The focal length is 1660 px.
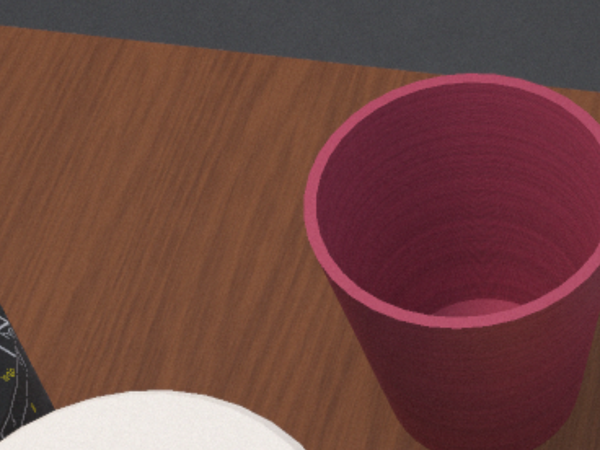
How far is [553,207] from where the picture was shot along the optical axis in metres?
0.436

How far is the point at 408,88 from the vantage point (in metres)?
0.422

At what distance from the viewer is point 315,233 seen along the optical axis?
39.8 cm

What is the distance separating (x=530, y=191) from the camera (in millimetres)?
439

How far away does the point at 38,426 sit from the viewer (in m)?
0.308

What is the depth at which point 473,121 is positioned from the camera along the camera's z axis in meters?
0.429

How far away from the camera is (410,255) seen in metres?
0.456

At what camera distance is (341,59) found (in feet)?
5.029

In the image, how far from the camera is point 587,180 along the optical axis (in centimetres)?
41.5
